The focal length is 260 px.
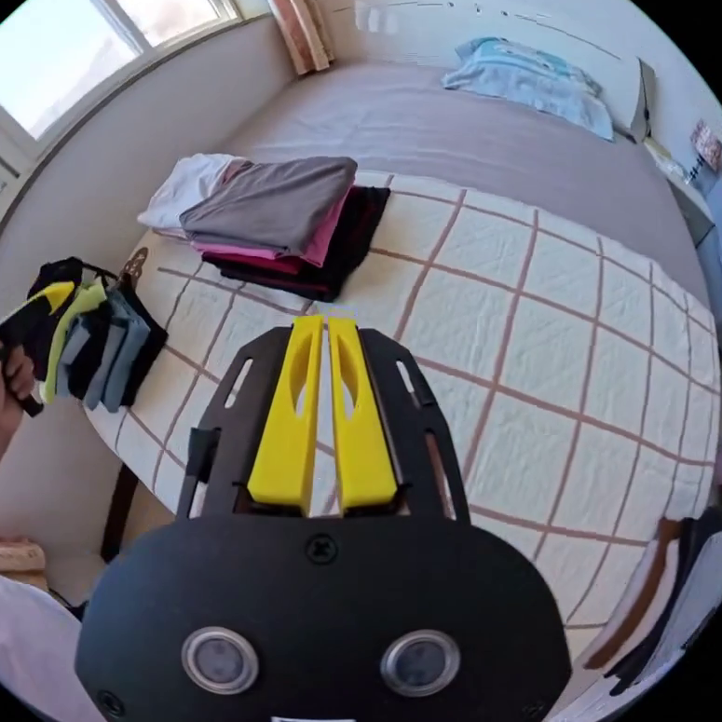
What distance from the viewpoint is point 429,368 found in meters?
0.434

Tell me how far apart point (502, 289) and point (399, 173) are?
0.403 meters

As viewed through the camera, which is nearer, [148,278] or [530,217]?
[530,217]

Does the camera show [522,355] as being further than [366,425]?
Yes

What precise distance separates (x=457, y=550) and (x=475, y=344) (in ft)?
1.424

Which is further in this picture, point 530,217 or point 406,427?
point 530,217

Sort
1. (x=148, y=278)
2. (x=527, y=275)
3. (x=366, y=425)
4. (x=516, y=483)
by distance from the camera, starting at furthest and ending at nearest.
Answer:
1. (x=148, y=278)
2. (x=527, y=275)
3. (x=516, y=483)
4. (x=366, y=425)

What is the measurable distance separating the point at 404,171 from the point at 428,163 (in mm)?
76

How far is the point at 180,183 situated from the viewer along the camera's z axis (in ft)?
1.682

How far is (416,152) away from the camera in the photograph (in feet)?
1.938

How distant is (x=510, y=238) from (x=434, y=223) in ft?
0.557

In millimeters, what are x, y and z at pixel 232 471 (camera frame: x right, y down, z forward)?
(-34, 30, 60)

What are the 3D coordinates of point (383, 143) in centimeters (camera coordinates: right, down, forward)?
(8.6, -64.3, 61.8)

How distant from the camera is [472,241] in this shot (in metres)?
0.485

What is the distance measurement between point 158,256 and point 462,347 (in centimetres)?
90.9

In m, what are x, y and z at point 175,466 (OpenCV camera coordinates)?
(-0.405, 0.240, 0.457)

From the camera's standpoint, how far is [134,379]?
0.509 m

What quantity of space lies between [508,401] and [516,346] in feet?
0.329

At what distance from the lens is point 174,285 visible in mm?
588

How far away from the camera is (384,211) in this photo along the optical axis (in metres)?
0.536

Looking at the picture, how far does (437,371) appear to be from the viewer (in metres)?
0.434

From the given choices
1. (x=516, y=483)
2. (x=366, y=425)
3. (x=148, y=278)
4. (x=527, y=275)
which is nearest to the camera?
(x=366, y=425)

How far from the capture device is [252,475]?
0.061 meters
